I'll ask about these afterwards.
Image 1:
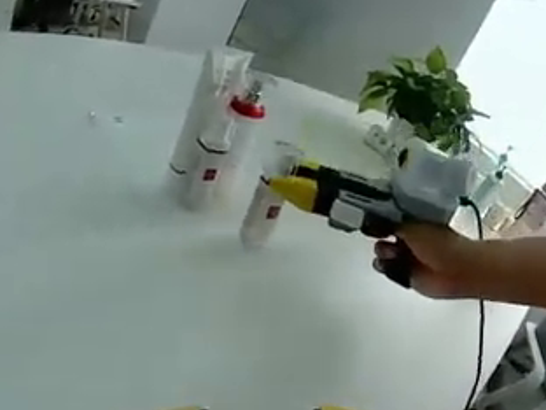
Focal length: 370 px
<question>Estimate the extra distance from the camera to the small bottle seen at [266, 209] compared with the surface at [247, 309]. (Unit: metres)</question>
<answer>Looks like 0.05 m.</answer>
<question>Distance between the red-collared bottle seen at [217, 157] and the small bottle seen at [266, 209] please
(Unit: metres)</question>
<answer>I get 0.08 m.</answer>
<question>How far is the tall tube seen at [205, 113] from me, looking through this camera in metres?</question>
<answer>About 0.38 m from the camera.</answer>
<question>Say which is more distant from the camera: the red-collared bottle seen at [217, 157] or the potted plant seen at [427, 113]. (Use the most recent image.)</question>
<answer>My answer is the potted plant.</answer>
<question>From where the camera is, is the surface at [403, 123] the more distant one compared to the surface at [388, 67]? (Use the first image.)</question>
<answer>No.</answer>
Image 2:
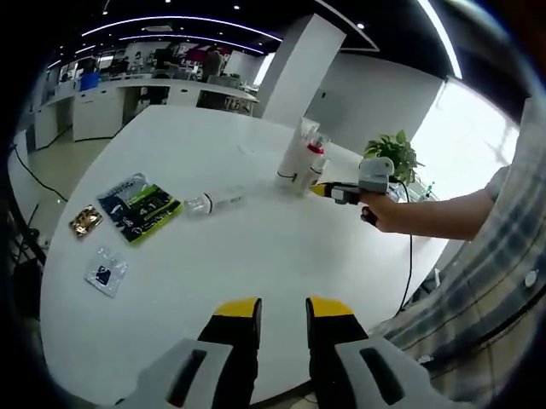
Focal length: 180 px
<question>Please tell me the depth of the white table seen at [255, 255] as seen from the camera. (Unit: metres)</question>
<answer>The depth is 0.27 m.</answer>
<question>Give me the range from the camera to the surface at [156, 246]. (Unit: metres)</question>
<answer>0.21 m or so.</answer>
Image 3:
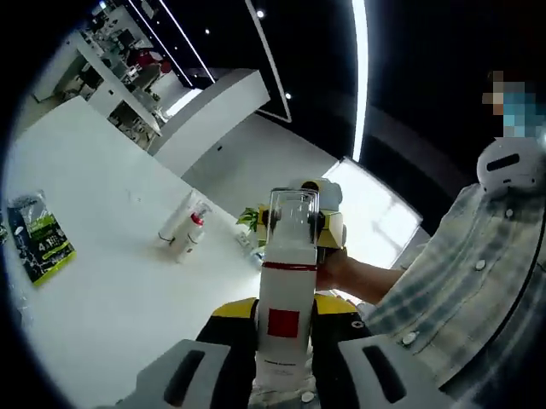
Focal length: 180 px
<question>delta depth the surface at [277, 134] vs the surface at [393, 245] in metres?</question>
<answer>About 0.94 m further away.</answer>
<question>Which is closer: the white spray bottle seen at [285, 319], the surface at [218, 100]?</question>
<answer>Going with the white spray bottle seen at [285, 319].</answer>
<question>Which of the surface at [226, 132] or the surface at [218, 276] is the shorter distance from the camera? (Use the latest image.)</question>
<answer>The surface at [218, 276] is closer to the camera.</answer>
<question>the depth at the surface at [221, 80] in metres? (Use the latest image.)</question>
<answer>I'd say 2.32 m.</answer>
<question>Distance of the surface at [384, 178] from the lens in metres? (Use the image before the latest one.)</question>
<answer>0.31 m from the camera.</answer>
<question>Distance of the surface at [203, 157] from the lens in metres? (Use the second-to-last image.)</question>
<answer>I'd say 0.43 m.</answer>
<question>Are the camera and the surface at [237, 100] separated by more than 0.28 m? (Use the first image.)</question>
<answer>Yes.</answer>
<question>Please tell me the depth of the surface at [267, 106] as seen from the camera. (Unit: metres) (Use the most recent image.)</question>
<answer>3.26 m from the camera.</answer>
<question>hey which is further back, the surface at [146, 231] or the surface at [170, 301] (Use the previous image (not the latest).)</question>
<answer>The surface at [146, 231] is more distant.</answer>
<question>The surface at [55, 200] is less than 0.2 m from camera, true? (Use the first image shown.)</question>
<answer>No.</answer>
